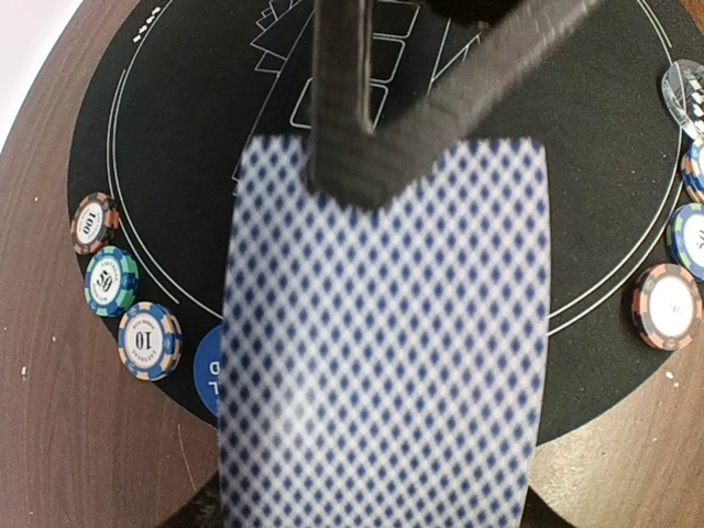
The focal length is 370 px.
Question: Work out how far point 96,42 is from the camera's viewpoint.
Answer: It's roughly 24.3 centimetres from the lens.

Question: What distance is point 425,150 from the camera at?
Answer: Roughly 6.2 centimetres from the viewpoint.

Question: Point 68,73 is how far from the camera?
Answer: 24.3 centimetres, roughly.

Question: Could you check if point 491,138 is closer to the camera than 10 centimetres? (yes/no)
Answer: No

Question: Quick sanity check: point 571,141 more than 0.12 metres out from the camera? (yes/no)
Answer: Yes

